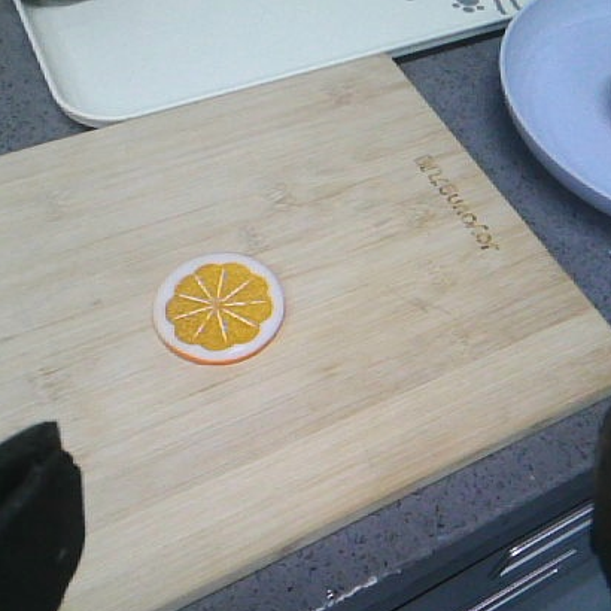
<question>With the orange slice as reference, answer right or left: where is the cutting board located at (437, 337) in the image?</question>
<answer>Right</answer>
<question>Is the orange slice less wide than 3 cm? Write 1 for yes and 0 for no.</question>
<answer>0</answer>
